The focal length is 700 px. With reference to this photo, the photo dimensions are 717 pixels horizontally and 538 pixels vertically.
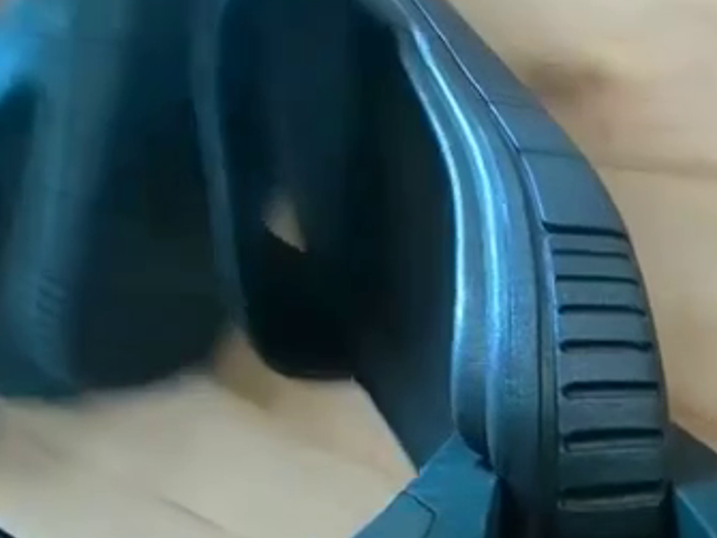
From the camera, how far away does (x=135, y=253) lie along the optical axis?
31.6 cm

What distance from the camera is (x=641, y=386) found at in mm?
74

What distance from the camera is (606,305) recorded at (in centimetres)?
8.0

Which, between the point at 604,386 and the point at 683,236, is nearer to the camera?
the point at 604,386

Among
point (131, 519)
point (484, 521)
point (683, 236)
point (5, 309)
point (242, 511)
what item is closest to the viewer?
point (484, 521)

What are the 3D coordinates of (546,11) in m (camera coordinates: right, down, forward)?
(0.070, -0.095, 0.253)

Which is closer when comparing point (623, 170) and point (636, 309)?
point (636, 309)

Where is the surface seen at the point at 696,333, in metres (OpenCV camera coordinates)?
(0.103, 0.019, 0.196)

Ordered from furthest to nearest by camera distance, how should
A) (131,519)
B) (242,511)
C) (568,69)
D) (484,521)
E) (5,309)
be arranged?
(5,309) → (131,519) → (242,511) → (568,69) → (484,521)

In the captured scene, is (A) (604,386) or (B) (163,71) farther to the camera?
(B) (163,71)

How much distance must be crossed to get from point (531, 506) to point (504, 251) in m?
0.032

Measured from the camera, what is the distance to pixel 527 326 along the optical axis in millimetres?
80

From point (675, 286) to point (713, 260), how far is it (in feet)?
0.046

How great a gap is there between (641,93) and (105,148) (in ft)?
0.695

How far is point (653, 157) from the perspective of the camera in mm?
217

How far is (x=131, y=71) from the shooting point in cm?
29.4

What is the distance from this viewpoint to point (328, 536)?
0.258 metres

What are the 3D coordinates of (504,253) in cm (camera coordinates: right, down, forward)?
(1.9, -0.2, 8.7)

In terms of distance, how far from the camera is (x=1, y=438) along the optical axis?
1.273ft

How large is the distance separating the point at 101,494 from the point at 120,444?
0.079ft

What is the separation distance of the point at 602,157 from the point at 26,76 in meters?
0.254

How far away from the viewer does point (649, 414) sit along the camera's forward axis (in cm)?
7.3
